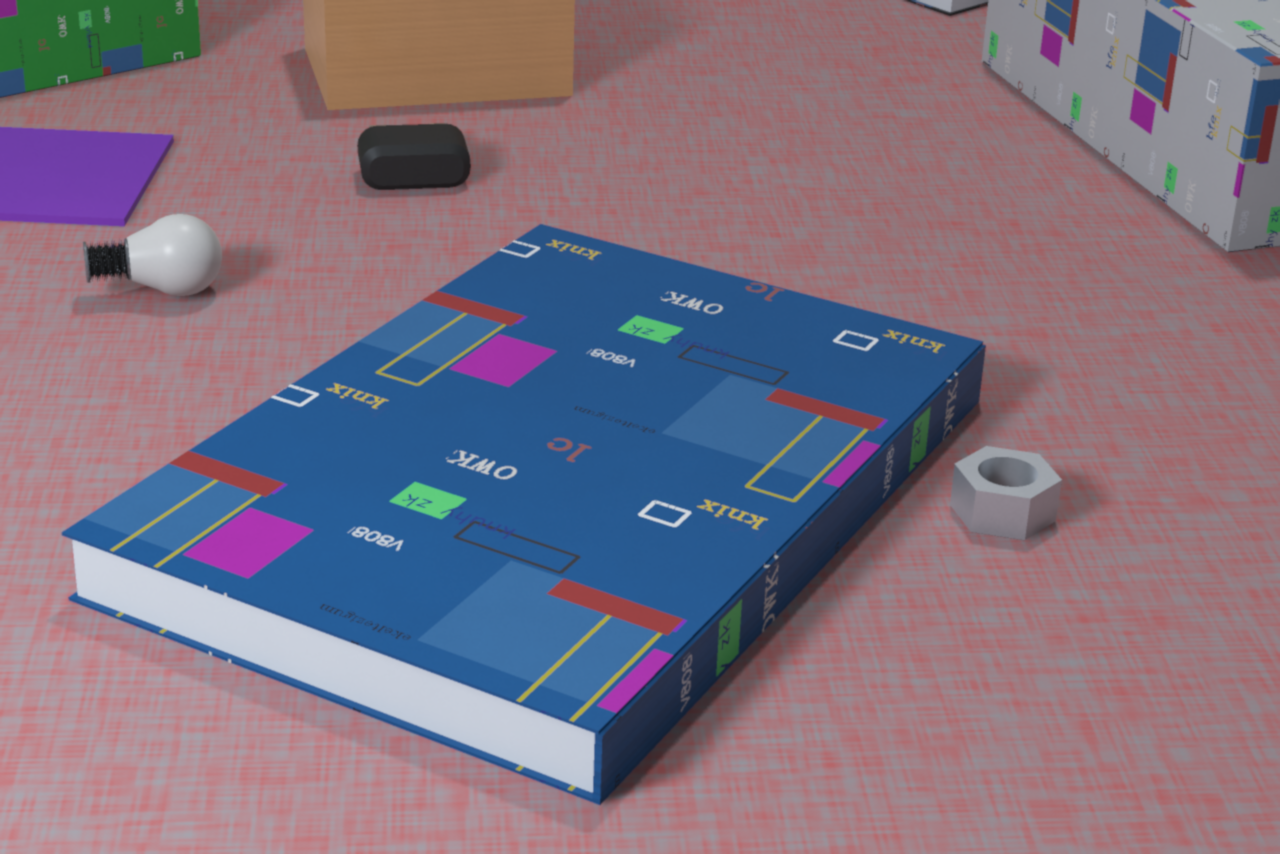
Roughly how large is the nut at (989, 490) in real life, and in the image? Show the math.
Real size: about 2.9 cm
Edge pixels: (952, 485), (1058, 501)
Size in the image = sqrt((1058 - 952)^2 + (501 - 485)^2) = 107 px
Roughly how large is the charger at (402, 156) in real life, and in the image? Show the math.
Real size: about 3.9 cm
Edge pixels: (359, 158), (468, 154)
Size in the image = sqrt((468 - 359)^2 + (158 - 154)^2) = 109 px
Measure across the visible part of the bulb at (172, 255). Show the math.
Real size: about 4.3 cm
Edge pixels: (84, 255), (221, 255)
Size in the image = 221 - 84 = 137 px
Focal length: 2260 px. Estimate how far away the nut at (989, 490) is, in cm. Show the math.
Depth = focal length * real size / size in the image = 2260 * 2.9 / 107 = 61.3 cm
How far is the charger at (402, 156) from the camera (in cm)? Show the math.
Depth = focal length * real size / size in the image = 2260 * 3.9 / 109 = 80.9 cm
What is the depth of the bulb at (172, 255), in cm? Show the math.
Depth = focal length * real size / size in the image = 2260 * 4.3 / 137 = 70.9 cm
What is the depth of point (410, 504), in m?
0.585
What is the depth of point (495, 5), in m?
0.880
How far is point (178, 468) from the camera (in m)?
0.597
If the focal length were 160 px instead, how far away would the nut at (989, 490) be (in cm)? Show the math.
Depth = focal length * real size / size in the image = 160 * 2.9 / 107 = 4.3 cm
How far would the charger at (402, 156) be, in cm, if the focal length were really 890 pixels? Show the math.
Depth = focal length * real size / size in the image = 890 * 3.9 / 109 = 31.8 cm
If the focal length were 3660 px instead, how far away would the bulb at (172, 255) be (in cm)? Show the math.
Depth = focal length * real size / size in the image = 3660 * 4.3 / 137 = 114.9 cm
